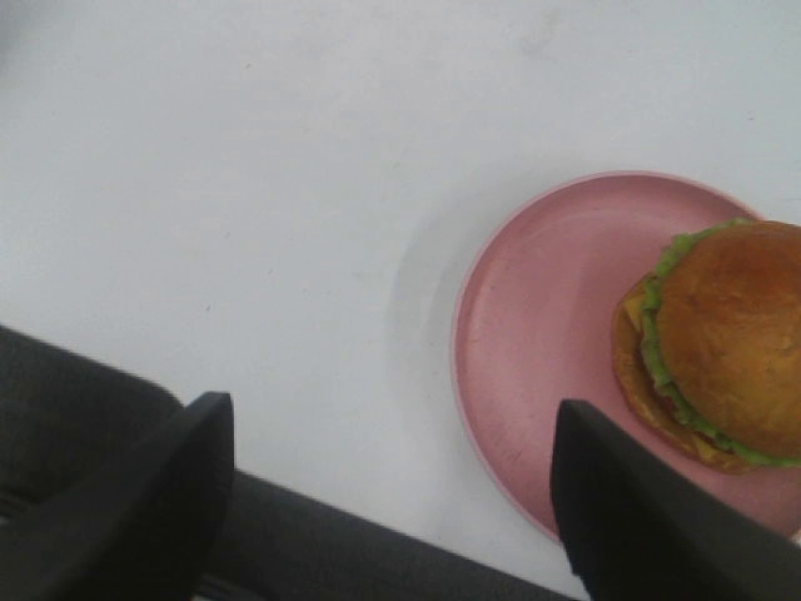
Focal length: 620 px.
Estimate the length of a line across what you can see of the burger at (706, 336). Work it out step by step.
Real span ≈ 11.2 cm
Opposite edges: (706, 229), (706, 466)
Span in the image = 466 − 229 = 237 px
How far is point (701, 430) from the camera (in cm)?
28.2
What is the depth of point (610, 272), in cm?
34.8
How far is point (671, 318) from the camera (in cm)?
27.7
